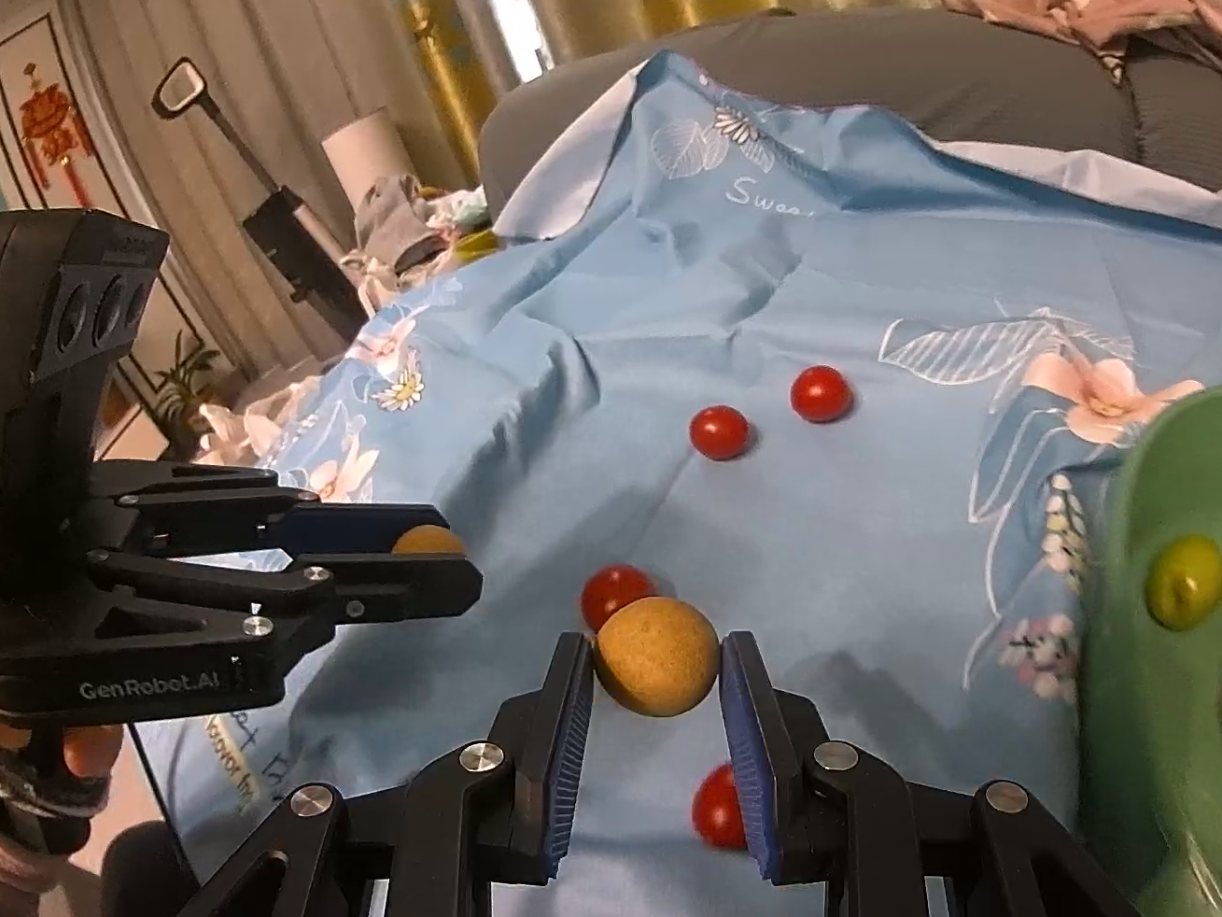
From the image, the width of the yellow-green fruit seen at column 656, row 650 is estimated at 24 mm.
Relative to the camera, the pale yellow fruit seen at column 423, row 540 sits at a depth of 160 mm.
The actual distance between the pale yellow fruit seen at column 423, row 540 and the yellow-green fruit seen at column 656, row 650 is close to 87 mm.
